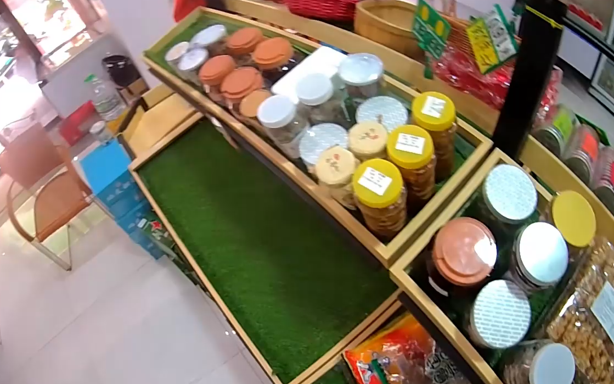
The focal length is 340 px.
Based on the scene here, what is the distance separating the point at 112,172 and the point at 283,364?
1177mm

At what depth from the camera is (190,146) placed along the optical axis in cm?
142.1

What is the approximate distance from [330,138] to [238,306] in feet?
2.066

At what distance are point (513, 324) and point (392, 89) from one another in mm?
528

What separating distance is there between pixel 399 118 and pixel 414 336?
50.6 cm

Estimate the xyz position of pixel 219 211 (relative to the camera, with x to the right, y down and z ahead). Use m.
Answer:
(-0.310, 0.068, 1.177)

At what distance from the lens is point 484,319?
0.416 meters

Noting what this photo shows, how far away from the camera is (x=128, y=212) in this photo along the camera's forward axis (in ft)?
4.960

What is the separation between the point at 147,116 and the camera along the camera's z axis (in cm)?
176.7

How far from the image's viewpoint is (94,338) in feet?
5.019

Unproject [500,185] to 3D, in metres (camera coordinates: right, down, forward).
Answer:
(0.325, -0.026, 0.498)

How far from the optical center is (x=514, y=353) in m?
0.423

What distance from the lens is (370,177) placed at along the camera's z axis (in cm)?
47.9

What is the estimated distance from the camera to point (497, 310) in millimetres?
420

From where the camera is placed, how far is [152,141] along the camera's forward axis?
1589 millimetres

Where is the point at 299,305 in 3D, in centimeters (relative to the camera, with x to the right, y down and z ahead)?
(-1.7, 32.9, 94.6)
